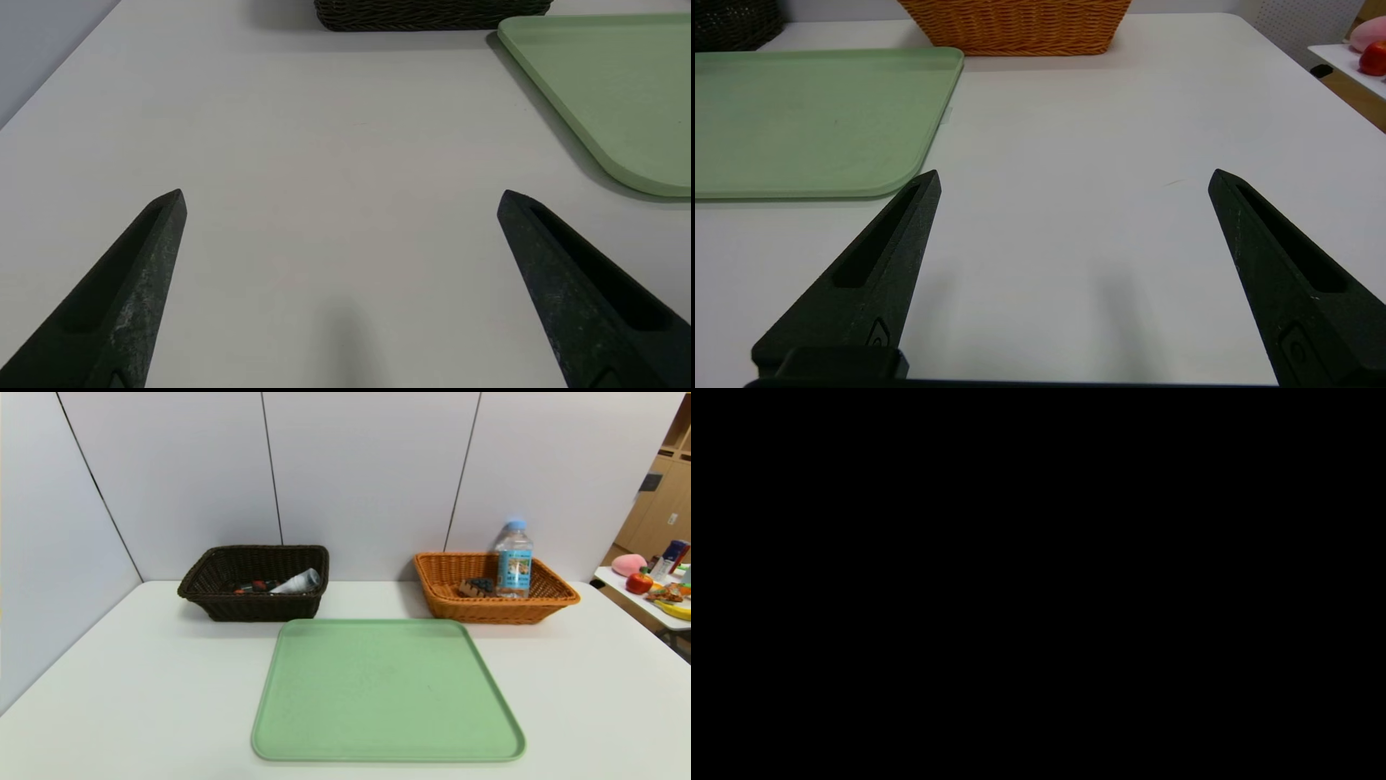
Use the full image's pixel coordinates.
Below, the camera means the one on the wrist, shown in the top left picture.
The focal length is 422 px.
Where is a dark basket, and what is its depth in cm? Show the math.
Pixel: (439, 8)
Edge pixels: (314, 6), (549, 6)
Span in pixels = 549 - 314 = 235 px
True span ≈ 23.2 cm
Depth = focal length · true span / span in pixels = 422 · 23.2 / 235 = 41.7 cm
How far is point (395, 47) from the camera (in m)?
0.407
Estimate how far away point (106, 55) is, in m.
0.416
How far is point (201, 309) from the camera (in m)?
0.209
